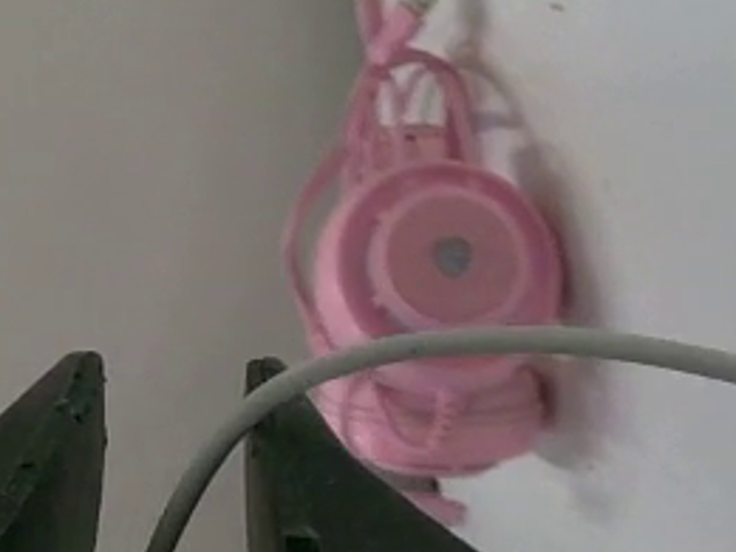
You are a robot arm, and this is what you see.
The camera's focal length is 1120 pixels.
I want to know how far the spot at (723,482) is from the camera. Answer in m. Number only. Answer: 0.40
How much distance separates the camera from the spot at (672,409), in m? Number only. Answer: 0.43
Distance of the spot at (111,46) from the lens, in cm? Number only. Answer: 75
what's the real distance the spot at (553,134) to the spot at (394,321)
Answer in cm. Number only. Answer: 10
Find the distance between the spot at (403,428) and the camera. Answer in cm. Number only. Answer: 48
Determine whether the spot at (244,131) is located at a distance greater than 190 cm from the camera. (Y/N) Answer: N.
